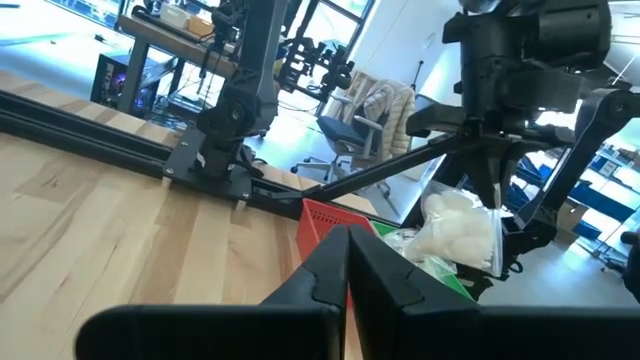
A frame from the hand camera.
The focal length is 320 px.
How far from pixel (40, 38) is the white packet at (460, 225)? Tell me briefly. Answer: Roughly 386.5 cm.
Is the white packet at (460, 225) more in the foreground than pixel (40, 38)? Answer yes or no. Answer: Yes.
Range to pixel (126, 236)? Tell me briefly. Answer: Depth: 33.8 cm.
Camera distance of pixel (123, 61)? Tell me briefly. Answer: 197.1 cm or so.
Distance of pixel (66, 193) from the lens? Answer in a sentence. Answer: I'd say 35.1 cm.
